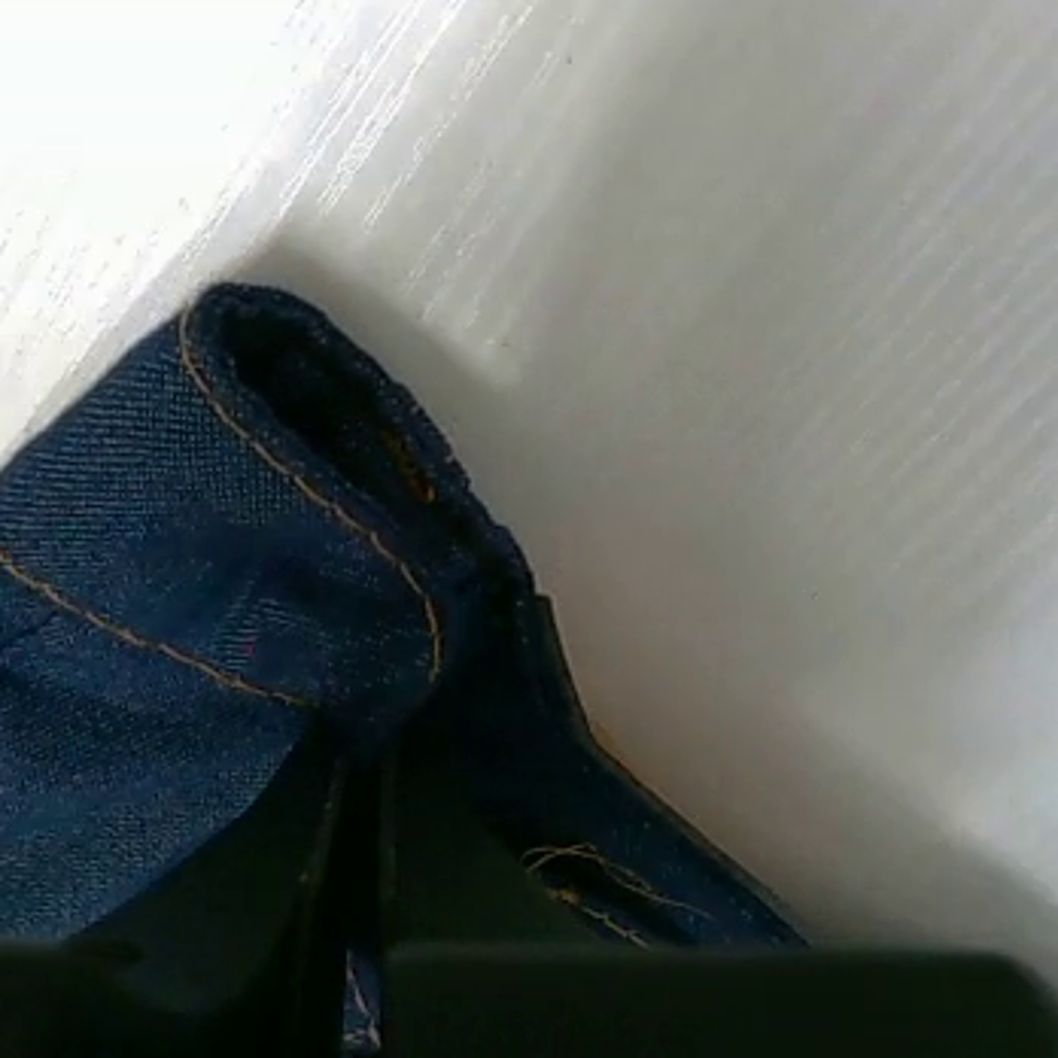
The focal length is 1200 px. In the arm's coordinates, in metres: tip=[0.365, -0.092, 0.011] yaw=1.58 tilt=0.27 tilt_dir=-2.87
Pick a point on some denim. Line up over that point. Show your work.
Denim: pixel (214, 576)
Going straight down, the gripper lands at: (376, 721)
Gap right in the picture ≈ -0.016 m
Gap up in the picture ≈ 0.027 m
Picture right, in the arm's axes = (cos(yaw), sin(yaw)) = (cos(1.58), sin(1.58)) = (-0.009, 1.000)
Picture up, in the arm's axes = (-sin(yaw), cos(yaw)) = (-1.000, -0.009)
Move = gap right · picture right + gap up · picture up = -0.016 · (-0.009, 1.000) + 0.027 · (-1.000, -0.009) = (-0.027, -0.016) m
New position = tip + move = (0.365, -0.092) + (-0.027, -0.016) = (0.338, -0.108) m
Length of the move = √((-0.027)² + (-0.016)²) = 0.031 m
Lined up before the move (within 0.02 m)? 0.031 ≥ 0.02, so no
